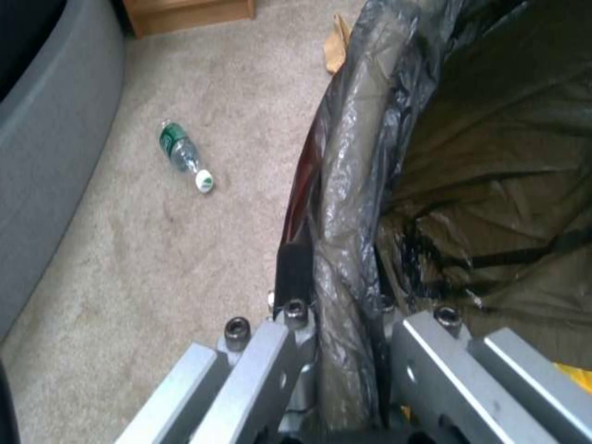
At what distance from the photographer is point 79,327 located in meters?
0.540

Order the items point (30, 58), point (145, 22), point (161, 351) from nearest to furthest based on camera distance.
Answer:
point (161, 351) < point (30, 58) < point (145, 22)

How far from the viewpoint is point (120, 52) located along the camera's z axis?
0.897 metres

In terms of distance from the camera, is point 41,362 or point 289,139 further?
point 289,139

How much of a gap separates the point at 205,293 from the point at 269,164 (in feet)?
0.835

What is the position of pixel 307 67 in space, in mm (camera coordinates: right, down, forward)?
(31, -324, 837)

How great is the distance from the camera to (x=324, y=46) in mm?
880

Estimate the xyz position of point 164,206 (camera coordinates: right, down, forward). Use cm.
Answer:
(-29.1, -2.9, 67.1)

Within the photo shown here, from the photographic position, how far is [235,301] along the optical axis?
0.518m

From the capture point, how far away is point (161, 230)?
641 mm

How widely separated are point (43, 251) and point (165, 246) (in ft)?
0.758

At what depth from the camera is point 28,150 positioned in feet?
1.791

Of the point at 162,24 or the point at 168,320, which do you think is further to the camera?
the point at 162,24

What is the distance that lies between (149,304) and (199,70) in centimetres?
57.0

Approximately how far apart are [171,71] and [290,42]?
0.365 metres

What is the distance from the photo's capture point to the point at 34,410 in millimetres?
474

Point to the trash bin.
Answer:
(351, 172)

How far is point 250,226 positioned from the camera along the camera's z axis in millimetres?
596
